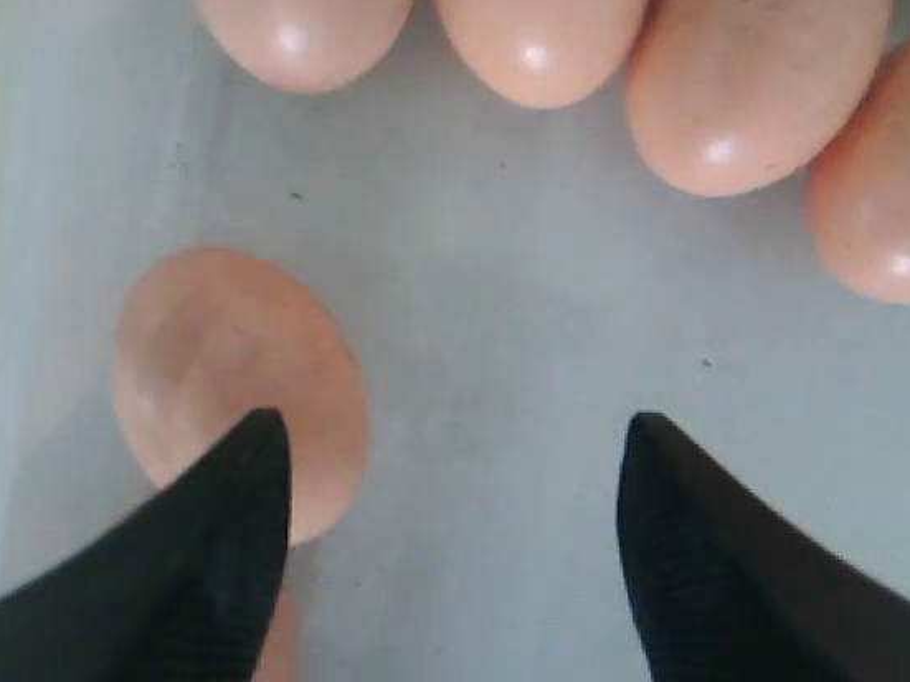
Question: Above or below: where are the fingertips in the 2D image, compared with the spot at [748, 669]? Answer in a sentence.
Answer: In the 2D image, the fingertips are above the spot at [748, 669].

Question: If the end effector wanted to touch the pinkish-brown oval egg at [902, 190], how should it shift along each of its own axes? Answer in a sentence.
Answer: For the tool tip to get to the pinkish-brown oval egg at [902, 190], move it 79 mm to the right, 31 mm up and 38 mm forward.

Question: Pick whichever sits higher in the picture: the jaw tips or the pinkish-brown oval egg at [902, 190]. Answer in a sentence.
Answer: In the picture, the pinkish-brown oval egg at [902, 190] appears higher than the jaw tips.

